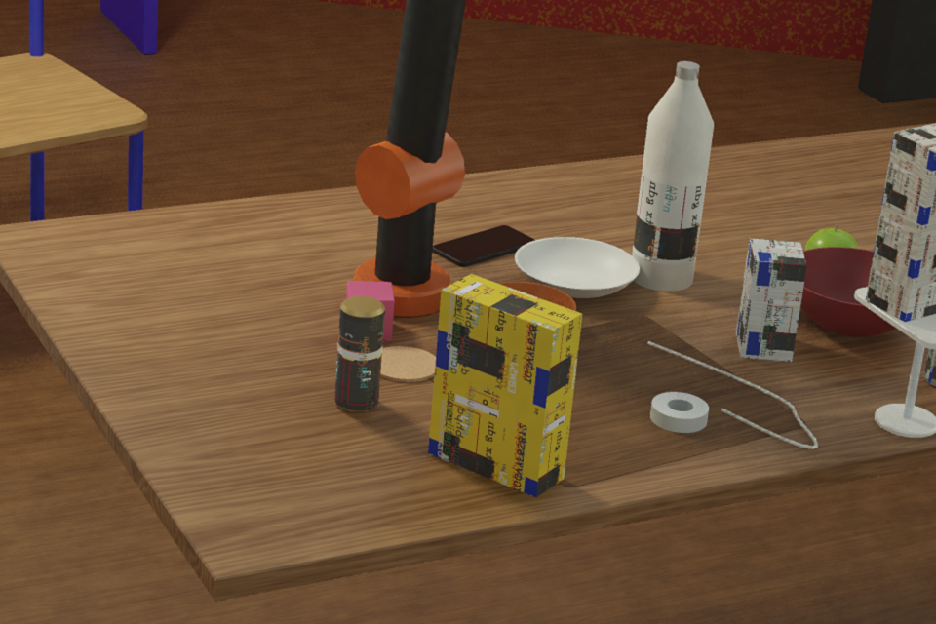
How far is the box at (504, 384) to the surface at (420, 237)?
About 0.46 metres.
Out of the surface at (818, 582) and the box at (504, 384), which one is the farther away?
It's the surface at (818, 582).
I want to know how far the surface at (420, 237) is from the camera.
I'd say 2.94 metres.
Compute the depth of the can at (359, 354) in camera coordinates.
Around 2.67 metres.
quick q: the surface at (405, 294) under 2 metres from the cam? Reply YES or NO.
NO
